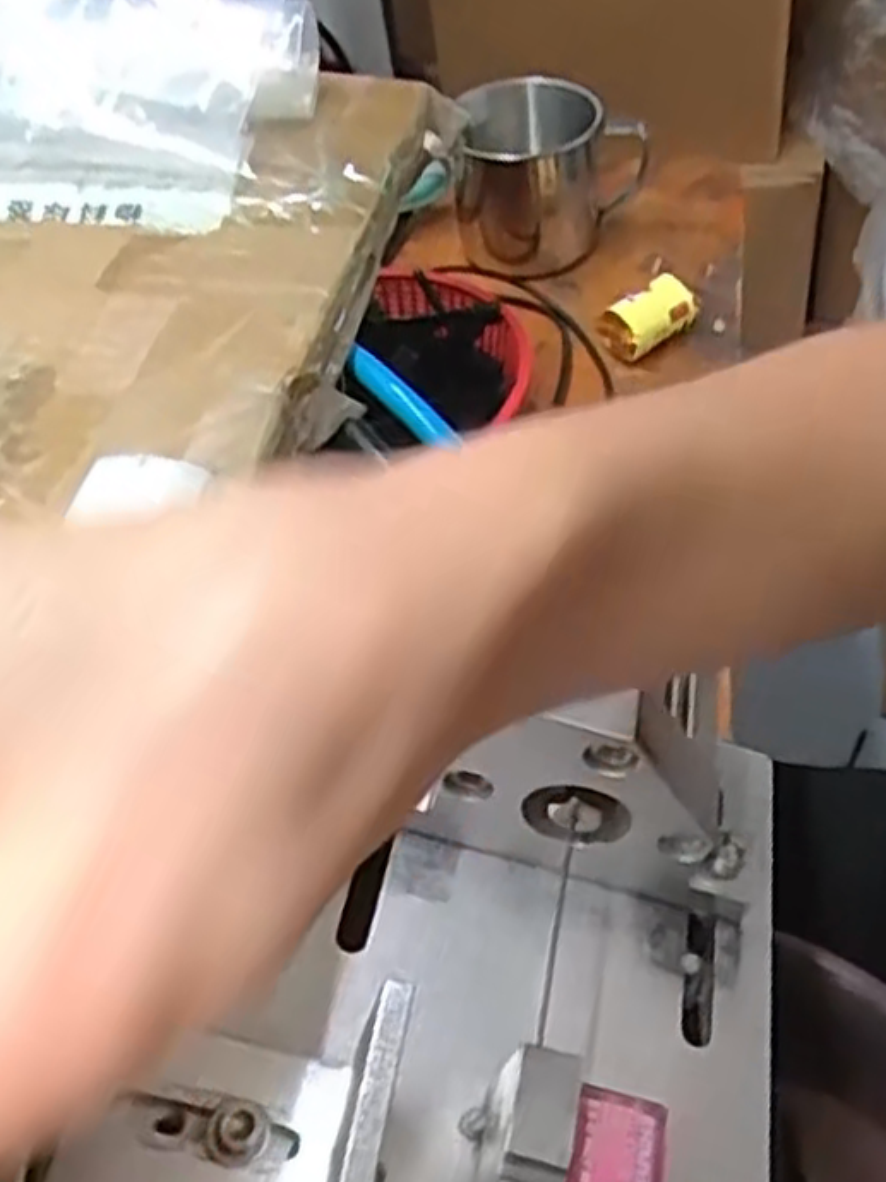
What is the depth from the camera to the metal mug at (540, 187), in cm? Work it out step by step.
Opposite edges: (540, 75), (540, 275)
Actual size across the view ≈ 9.5 cm
Apparent size = 275 - 75 = 200 px
Focal length ≈ 1120 px
Distance = focal length · actual size / apparent size = 1120 · 9.5 / 200 = 53.2 cm
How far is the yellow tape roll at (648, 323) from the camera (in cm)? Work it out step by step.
Opposite edges: (606, 346), (691, 290)
Actual size across the view ≈ 4.5 cm
Apparent size = √((691 - 606)² + (346 - 290)²) = 102 px
Distance = focal length · actual size / apparent size = 1120 · 4.5 / 102 = 49.4 cm
